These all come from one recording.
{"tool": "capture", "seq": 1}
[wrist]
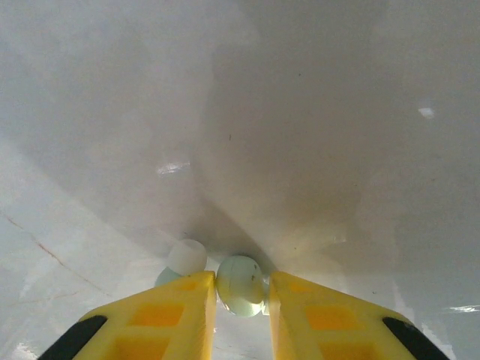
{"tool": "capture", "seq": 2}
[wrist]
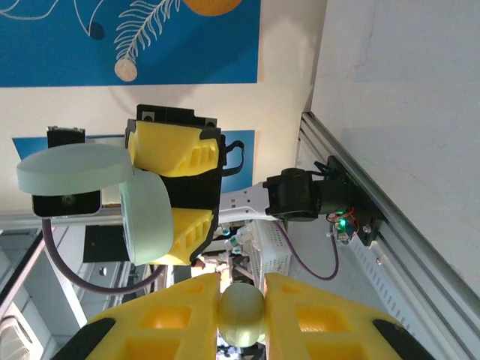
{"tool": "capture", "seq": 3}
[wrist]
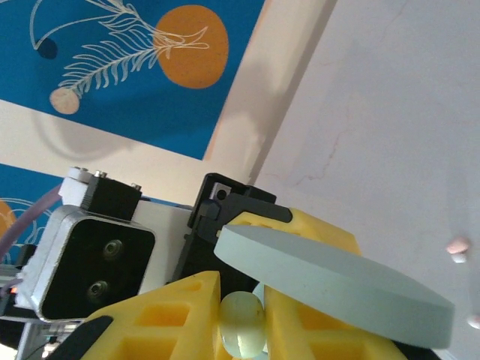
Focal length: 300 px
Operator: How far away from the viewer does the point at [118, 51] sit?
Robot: 22.4 inches
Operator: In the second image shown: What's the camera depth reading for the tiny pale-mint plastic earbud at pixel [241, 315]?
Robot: 3.2 inches
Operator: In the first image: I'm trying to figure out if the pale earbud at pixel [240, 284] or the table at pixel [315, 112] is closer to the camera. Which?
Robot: the table
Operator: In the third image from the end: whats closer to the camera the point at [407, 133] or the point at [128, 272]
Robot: the point at [407, 133]
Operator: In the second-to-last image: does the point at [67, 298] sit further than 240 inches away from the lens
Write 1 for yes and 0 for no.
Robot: 0
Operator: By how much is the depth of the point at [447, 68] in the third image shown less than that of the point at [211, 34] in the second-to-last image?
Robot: 11.0 inches
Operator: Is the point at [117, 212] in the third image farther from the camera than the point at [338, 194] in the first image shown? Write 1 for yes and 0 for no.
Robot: 1
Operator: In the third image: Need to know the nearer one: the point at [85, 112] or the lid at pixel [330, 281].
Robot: the lid at pixel [330, 281]
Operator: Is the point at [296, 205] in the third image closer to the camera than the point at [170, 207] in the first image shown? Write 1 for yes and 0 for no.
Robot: 0
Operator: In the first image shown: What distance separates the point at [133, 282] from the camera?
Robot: 4.7 inches
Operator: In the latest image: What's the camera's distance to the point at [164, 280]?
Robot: 6.1 inches
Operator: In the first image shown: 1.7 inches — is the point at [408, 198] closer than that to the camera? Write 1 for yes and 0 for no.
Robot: 0
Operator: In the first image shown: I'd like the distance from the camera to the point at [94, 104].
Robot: 2.9 inches
